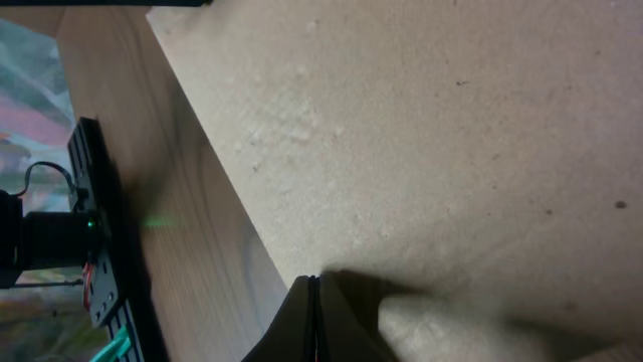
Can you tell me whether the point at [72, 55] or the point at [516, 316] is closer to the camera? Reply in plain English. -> Between the point at [516, 316] and the point at [72, 55], the nearer to the camera turns out to be the point at [516, 316].
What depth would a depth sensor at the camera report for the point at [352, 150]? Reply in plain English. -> The camera's distance to the point at [352, 150] comes out to 9.7 centimetres.
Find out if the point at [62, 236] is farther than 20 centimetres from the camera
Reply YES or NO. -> YES.
